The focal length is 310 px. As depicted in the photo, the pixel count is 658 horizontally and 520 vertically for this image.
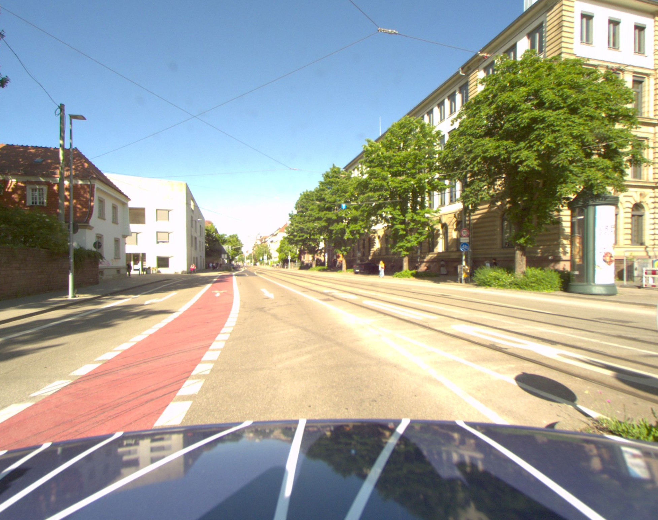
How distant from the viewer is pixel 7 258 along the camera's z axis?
12.2 m

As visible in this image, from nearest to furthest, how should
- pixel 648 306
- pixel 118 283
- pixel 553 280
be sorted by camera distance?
pixel 648 306
pixel 553 280
pixel 118 283

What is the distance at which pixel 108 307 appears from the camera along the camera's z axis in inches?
473

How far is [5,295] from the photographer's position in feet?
39.6

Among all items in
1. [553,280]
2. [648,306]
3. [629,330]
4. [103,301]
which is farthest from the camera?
[553,280]

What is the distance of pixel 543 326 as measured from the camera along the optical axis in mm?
8119

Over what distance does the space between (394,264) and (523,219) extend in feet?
80.1

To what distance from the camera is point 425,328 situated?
25.3 feet

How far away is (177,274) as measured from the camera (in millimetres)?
39313

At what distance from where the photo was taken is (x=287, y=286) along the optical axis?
68.1ft

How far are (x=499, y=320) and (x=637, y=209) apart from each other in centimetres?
2423

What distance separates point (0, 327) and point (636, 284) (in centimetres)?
2816

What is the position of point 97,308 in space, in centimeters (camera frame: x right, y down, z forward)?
(-965, 200, 1181)

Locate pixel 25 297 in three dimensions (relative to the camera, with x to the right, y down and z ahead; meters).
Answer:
(-14.55, 1.78, 13.32)

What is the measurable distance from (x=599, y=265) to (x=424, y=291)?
736 centimetres

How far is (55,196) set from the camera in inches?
815

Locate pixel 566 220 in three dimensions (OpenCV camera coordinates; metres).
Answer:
(15.40, -2.56, 21.60)

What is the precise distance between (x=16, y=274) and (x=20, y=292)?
0.87m

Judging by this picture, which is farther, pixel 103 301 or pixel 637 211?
pixel 637 211

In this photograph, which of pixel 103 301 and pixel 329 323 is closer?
pixel 329 323

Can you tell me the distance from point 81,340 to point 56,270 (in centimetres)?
1318

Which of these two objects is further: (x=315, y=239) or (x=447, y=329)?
(x=315, y=239)

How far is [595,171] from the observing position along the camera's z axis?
1456 cm
